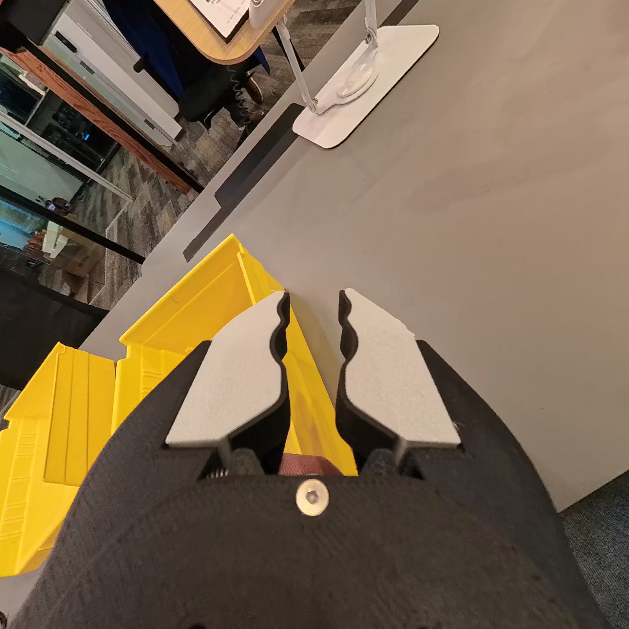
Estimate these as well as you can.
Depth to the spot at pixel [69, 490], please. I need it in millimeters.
Approximately 503 mm.

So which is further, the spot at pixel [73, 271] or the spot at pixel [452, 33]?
The spot at pixel [73, 271].

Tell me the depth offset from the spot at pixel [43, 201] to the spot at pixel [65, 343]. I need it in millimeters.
Depth difference is -3811 mm.

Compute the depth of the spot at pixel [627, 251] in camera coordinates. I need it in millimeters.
190 mm.

